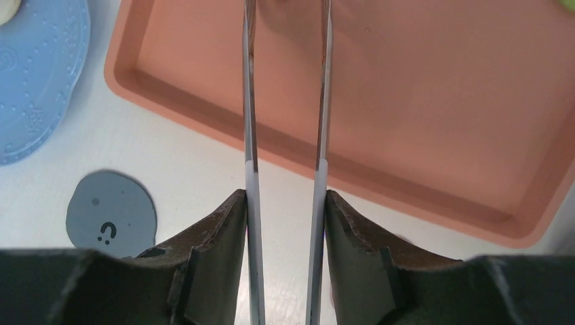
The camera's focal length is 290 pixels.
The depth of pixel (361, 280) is 0.074m.
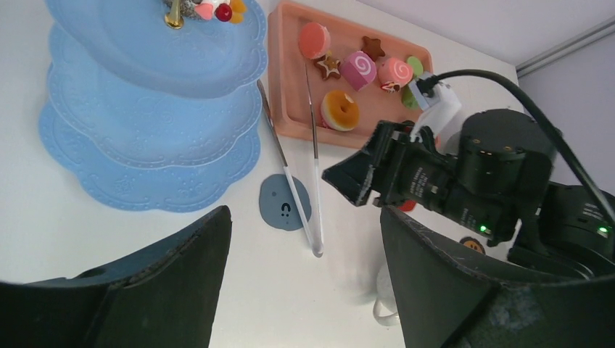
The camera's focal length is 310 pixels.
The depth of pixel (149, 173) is 0.395m.
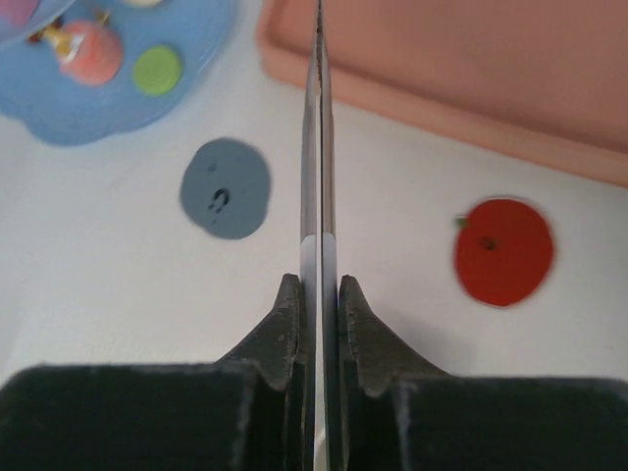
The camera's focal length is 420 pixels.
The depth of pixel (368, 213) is 0.351m.
